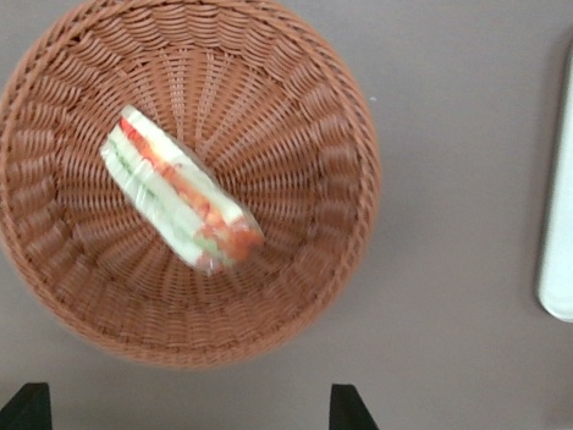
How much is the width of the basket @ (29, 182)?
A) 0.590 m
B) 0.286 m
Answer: B
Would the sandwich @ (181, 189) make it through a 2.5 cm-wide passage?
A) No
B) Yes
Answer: A
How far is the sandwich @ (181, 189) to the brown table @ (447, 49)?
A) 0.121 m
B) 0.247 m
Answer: B
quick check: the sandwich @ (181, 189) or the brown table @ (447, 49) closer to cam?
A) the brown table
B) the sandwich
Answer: B
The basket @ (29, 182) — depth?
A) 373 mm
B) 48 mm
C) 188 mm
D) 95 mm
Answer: A
